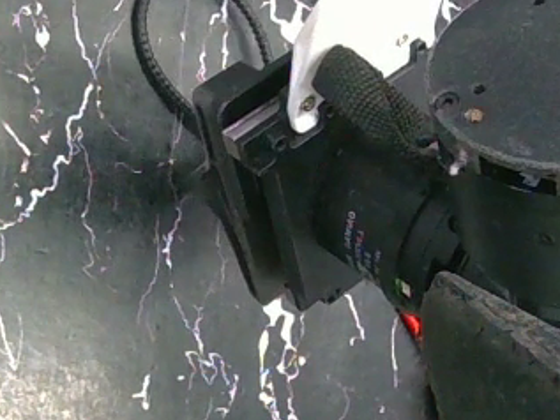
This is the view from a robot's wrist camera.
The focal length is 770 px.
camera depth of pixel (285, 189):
24 cm.
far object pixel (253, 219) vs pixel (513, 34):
Pixel (253, 219).
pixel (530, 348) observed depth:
11 cm.
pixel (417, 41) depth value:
24 cm.
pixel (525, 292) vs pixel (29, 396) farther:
Pixel (29, 396).
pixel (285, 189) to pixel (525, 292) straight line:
9 cm.
